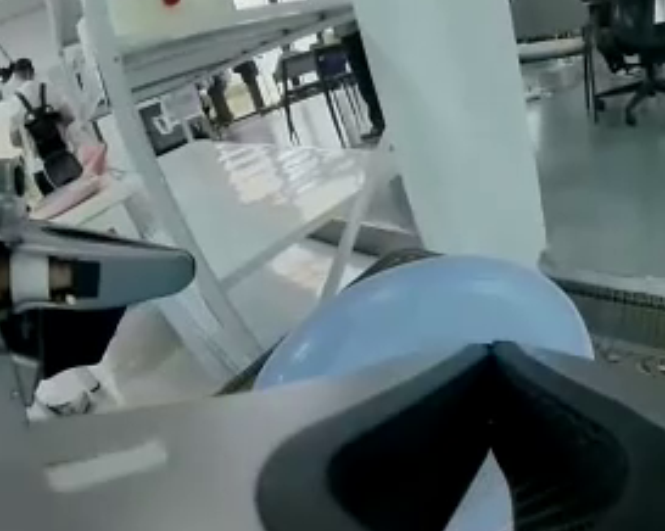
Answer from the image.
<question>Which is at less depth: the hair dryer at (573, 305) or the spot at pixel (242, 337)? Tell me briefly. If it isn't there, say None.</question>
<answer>None</answer>
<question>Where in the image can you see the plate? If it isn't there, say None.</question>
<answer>(427, 298)</answer>
